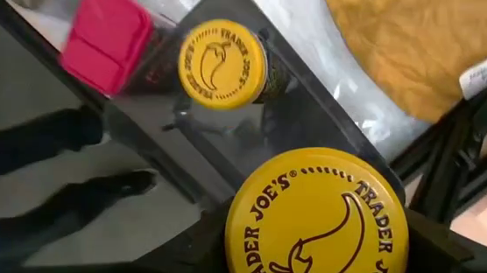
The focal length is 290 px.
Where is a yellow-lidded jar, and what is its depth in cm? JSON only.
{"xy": [317, 227], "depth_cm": 7.5}
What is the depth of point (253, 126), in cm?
27.0
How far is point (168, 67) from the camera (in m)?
0.20
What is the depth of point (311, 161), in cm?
7.8
